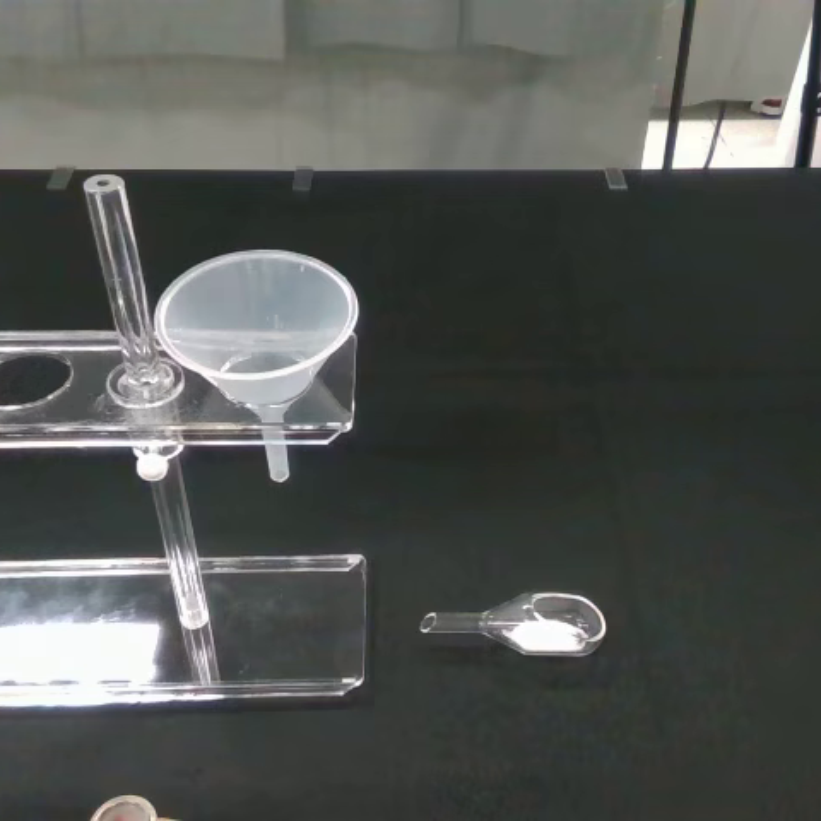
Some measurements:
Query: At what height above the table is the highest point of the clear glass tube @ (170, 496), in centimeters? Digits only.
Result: 12.9
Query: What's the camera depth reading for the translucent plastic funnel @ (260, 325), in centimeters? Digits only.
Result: 51.1
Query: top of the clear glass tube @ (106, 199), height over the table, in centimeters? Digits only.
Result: 28.1
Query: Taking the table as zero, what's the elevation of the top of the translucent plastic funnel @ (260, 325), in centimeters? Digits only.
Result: 22.2
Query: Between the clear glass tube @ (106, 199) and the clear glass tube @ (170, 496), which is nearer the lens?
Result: clear glass tube @ (106, 199)
